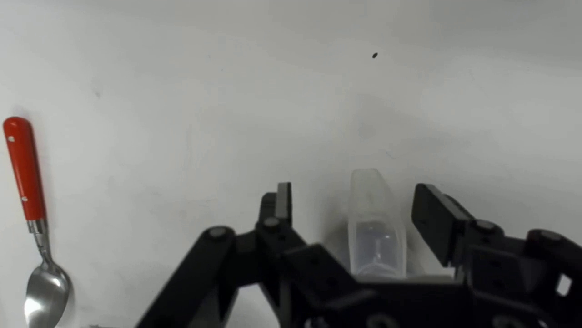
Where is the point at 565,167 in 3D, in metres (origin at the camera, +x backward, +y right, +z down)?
(-0.224, 0.184, 0.002)

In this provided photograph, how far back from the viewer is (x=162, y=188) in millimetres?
265

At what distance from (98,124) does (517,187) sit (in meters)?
0.31

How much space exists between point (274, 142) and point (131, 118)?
109 millimetres

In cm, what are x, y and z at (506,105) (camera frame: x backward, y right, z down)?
(-21.8, 14.1, -3.8)

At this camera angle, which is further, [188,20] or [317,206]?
[317,206]

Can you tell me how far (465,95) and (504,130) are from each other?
36 mm

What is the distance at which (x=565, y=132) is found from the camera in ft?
0.71

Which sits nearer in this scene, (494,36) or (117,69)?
(494,36)

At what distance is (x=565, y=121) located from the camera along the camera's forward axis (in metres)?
0.22

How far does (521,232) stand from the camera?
0.24 m

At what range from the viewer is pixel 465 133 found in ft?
0.74

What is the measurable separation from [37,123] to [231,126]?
0.505 feet

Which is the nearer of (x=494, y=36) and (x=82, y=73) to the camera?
(x=494, y=36)

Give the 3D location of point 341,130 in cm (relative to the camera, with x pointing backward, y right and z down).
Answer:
(-23.6, 3.6, -2.4)

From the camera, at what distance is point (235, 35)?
0.23 meters

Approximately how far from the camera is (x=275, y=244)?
0.11 m

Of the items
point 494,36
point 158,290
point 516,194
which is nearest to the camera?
point 494,36

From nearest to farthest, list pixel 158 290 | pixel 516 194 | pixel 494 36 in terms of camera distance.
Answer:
pixel 494 36 → pixel 516 194 → pixel 158 290

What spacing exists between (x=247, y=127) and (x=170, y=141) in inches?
2.41

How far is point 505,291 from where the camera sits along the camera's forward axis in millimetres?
84

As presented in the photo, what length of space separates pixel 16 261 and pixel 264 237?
0.993 feet

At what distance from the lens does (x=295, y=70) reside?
0.23 metres
